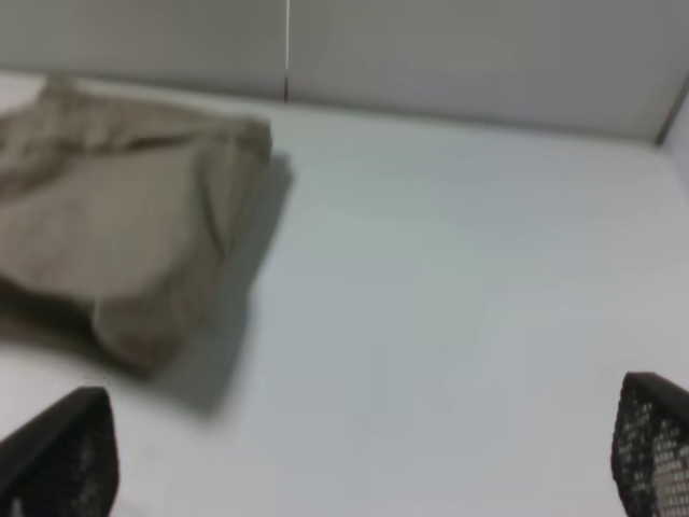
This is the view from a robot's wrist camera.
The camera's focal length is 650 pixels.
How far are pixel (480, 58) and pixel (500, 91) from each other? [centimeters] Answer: About 4.2 cm
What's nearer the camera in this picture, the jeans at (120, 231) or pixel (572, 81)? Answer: The jeans at (120, 231)
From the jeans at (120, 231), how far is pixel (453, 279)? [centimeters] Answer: About 25.5 cm
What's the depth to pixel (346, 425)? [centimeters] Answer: About 42.2 cm
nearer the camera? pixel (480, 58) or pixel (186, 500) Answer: Pixel (186, 500)
